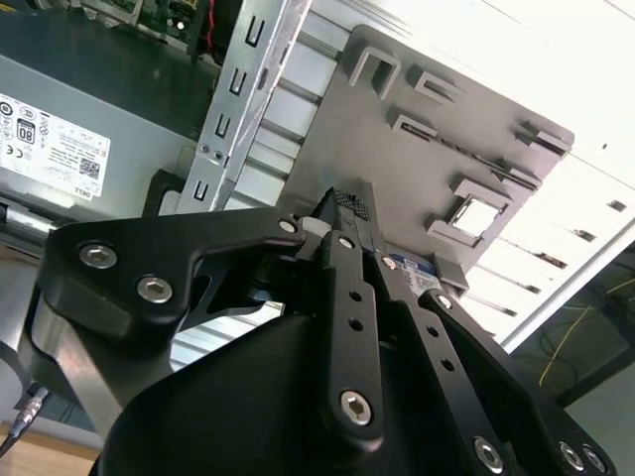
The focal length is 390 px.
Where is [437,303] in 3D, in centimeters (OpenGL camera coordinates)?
(3.7, -2.1, -12.0)

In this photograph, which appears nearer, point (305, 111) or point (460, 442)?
point (460, 442)

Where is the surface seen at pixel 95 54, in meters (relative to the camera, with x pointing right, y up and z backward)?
(-0.133, 0.110, -0.235)

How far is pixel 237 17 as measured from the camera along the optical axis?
159 millimetres

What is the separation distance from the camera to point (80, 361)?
70 mm

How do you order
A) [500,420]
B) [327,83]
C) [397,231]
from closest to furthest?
[500,420]
[327,83]
[397,231]

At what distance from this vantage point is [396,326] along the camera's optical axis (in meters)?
0.104

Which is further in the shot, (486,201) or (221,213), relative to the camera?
(486,201)

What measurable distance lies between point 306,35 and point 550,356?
179.8 cm

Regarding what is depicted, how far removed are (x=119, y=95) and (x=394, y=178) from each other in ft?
0.797

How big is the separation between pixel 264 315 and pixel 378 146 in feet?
0.816

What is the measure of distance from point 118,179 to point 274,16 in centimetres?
12.4

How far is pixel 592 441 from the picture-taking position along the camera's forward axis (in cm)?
8.9

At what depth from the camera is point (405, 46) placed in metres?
0.312

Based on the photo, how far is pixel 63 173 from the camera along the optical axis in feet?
0.706

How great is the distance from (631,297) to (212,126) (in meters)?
1.757

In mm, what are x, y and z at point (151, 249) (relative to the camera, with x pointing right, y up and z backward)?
(-35, -3, -83)

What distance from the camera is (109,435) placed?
5.5cm

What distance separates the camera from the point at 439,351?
0.091 metres

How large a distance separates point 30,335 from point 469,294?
1.450 ft

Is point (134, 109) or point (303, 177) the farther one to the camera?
point (303, 177)

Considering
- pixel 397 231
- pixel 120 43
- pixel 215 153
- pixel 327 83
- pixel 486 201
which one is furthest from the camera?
pixel 397 231

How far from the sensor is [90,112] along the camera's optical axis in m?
0.197
